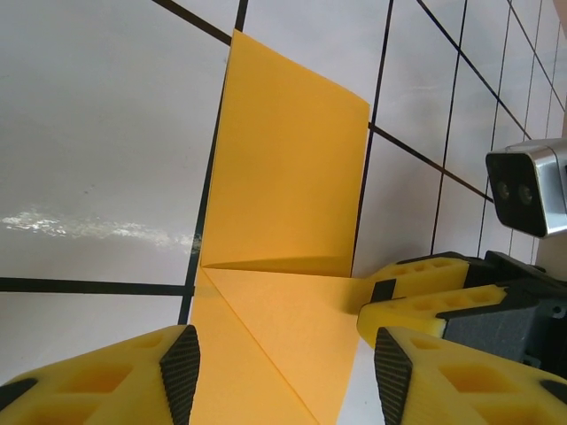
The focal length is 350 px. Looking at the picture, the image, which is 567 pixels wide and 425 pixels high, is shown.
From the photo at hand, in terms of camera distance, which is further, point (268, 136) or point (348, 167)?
point (348, 167)

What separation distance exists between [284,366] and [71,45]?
0.156 metres

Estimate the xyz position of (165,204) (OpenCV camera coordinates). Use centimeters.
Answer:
(-4.2, -0.3, 12.6)

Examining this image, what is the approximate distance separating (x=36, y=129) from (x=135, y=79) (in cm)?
3.5

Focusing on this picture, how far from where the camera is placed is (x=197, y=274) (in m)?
0.137

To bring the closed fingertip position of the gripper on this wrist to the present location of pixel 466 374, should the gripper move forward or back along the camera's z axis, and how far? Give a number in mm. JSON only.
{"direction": "back", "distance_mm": 22}

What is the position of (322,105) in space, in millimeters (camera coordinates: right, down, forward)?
(20, -55, 178)

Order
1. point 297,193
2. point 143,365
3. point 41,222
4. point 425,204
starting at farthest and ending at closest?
1. point 425,204
2. point 297,193
3. point 41,222
4. point 143,365

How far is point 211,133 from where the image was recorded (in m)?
0.137

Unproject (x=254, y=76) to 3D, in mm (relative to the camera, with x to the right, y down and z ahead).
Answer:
(-12, -59, 149)

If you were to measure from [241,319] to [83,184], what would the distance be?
0.083m

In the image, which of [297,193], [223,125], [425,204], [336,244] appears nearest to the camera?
[223,125]

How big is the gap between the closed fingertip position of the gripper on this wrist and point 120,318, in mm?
61

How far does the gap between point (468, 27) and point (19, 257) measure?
0.344 m

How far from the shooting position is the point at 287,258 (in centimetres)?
16.8

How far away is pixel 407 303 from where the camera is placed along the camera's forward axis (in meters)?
0.160

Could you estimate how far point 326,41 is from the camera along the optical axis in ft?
0.580

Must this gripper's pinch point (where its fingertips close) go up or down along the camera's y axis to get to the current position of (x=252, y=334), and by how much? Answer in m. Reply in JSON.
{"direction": "down", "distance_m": 0.019}

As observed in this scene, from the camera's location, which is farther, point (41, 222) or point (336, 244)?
point (336, 244)

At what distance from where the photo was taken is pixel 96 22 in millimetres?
108

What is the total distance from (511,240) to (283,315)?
14.16 inches

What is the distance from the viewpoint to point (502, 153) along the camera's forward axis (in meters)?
0.178

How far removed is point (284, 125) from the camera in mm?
162

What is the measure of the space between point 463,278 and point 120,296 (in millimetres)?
167

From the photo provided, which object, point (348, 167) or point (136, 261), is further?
point (348, 167)

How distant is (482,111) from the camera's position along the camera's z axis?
12.64 inches

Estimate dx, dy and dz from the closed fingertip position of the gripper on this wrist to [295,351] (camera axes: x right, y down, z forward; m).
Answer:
(0.005, 0.035, 0.082)
